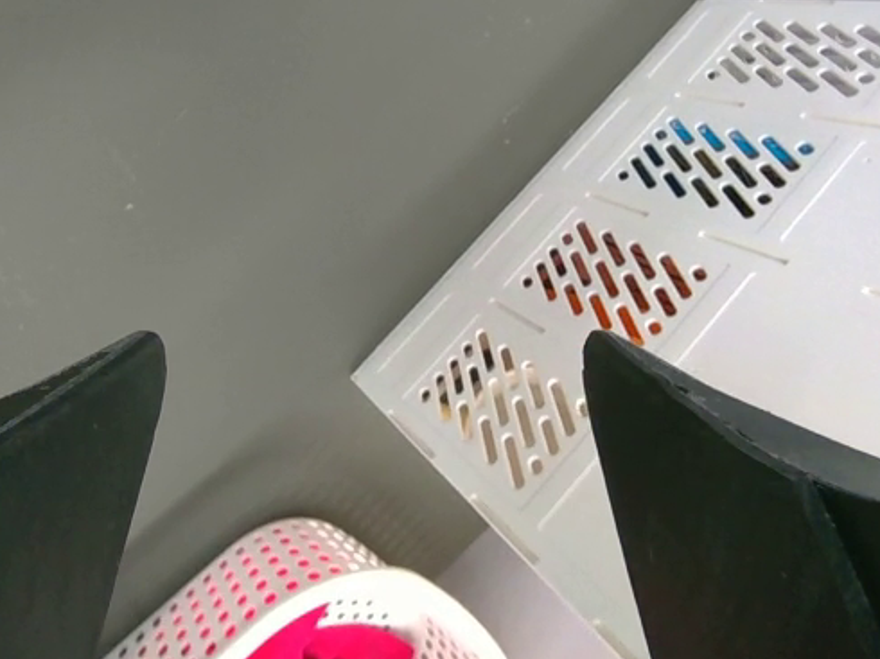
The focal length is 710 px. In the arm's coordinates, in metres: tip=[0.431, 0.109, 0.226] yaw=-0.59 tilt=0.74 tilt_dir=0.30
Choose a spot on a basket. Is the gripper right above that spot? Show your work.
Basket: at (246, 586)
Going straight down, the gripper lands at: (147, 168)
Gap right in the image ≈ 0.020 m
Gap up in the image ≈ -0.213 m
Image right, in the arm's axes = (cos(yaw), sin(yaw)) = (cos(-0.59), sin(-0.59)) = (0.831, -0.556)
Image up, in the arm's axes = (-sin(yaw), cos(yaw)) = (0.556, 0.831)
Move = gap right * image right + gap up * image up = 0.020 * (0.831, -0.556) + (-0.213) * (0.556, 0.831) = (-0.102, -0.188) m
Target = tip + move = (0.431, 0.109) + (-0.102, -0.188) = (0.329, -0.079) m
Length of the move = sqrt((-0.102)^2 + (-0.188)^2) = 0.214 m
Lined up (within 0.02 m)? 0.214 >= 0.02, so no
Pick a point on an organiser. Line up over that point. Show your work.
Organiser: at (677, 263)
Going straight down, the gripper lands at: (147, 168)
Gap right in the image ≈ 0.209 m
Gap up in the image ≈ -0.042 m
Image right, in the arm's axes = (cos(yaw), sin(yaw)) = (cos(-0.59), sin(-0.59)) = (0.831, -0.556)
Image up, in the arm's axes = (-sin(yaw), cos(yaw)) = (0.556, 0.831)
Move = gap right * image right + gap up * image up = 0.209 * (0.831, -0.556) + (-0.042) * (0.556, 0.831) = (0.150, -0.151) m
Target = tip + move = (0.431, 0.109) + (0.150, -0.151) = (0.581, -0.042) m
Length of the move = sqrt(0.150^2 + (-0.151)^2) = 0.213 m
Already lined up (within 0.02 m)? 0.213 >= 0.02, so no
